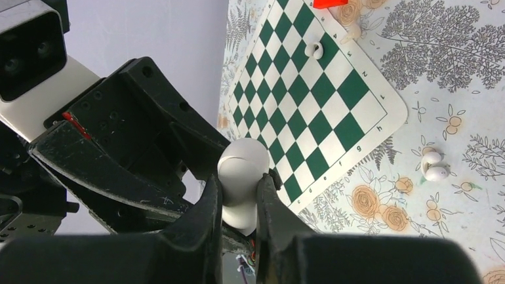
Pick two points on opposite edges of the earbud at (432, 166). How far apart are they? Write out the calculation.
Real size ≈ 2.7 cm
Opposite edges: (427, 153), (438, 180)
Size in the image = √((438 − 427)² + (180 − 153)²) = 29 px
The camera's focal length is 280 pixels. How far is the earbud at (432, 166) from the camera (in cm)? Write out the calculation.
Depth = focal length × real size / size in the image = 280 × 2.7 / 29 = 26.1 cm
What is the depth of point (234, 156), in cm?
13.8
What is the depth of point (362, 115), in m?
0.341
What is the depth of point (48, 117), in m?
0.157
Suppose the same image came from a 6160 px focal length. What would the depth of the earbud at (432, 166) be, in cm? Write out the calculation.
Depth = focal length × real size / size in the image = 6160 × 2.7 / 29 = 573.5 cm
